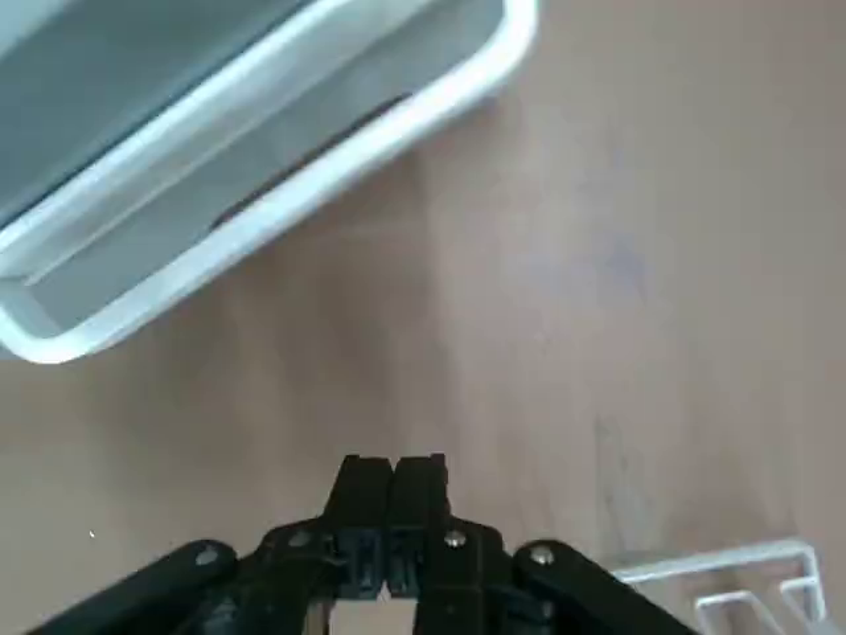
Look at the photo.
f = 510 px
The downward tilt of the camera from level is 81 deg.
